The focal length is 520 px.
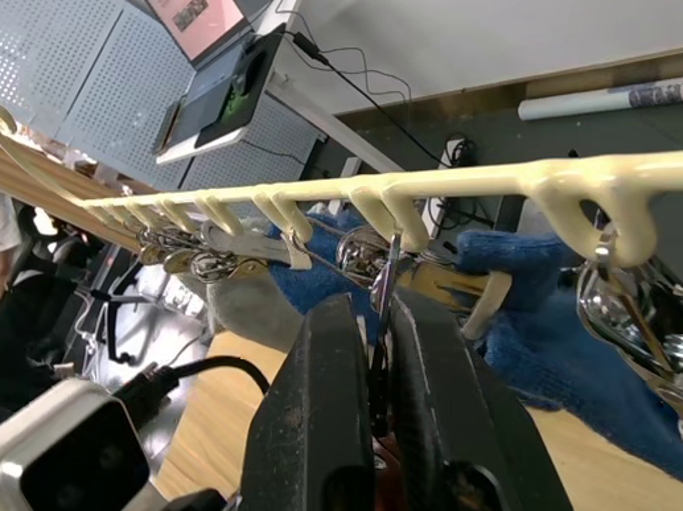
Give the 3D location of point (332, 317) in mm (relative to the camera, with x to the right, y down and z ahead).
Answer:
(-1, 10, 83)

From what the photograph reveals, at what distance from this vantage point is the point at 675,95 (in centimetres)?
105.5

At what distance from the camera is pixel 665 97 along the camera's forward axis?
107.1 cm

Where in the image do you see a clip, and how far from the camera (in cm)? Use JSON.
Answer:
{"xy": [386, 283], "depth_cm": 9.4}

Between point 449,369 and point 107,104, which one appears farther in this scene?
point 107,104

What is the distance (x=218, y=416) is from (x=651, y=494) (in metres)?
0.45

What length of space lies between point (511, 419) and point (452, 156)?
1446 millimetres

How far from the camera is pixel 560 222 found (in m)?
0.08

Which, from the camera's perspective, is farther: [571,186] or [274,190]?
[274,190]

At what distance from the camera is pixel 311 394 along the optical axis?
0.07m

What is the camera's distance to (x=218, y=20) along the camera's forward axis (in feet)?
4.29

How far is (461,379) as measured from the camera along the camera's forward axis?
70mm

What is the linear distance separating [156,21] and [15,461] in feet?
5.78

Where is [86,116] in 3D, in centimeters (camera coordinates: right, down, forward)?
(-80.8, -44.0, 159.5)

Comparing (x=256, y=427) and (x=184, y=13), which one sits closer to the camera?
(x=256, y=427)

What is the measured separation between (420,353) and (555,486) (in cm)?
2.3

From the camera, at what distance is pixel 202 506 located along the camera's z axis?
17.8 cm

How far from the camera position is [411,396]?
0.238 ft
